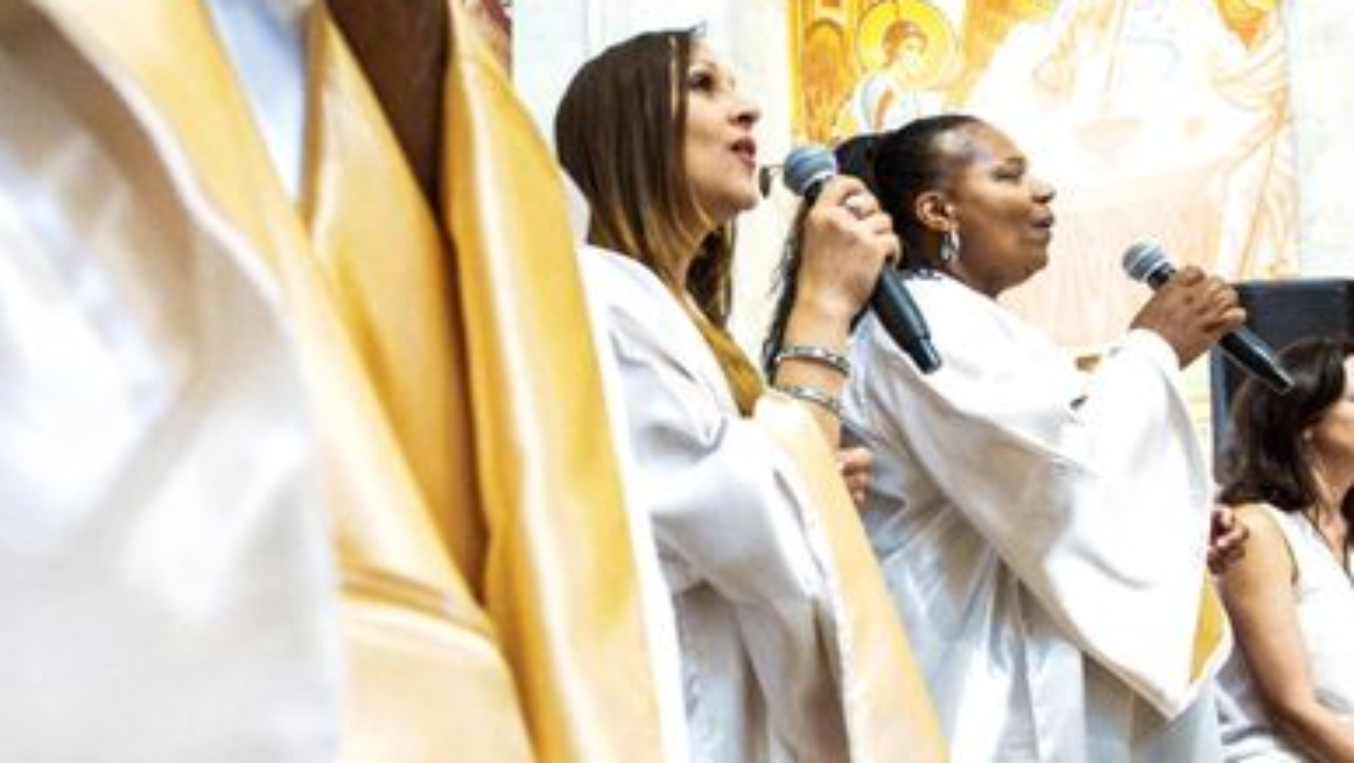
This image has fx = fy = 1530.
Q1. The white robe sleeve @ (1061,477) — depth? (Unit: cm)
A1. 170

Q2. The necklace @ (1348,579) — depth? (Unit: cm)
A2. 240

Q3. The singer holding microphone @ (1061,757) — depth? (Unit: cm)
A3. 170

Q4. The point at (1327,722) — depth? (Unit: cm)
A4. 217

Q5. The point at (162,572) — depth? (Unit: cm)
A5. 60

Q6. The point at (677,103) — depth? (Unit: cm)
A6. 157

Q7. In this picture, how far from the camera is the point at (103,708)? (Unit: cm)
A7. 59

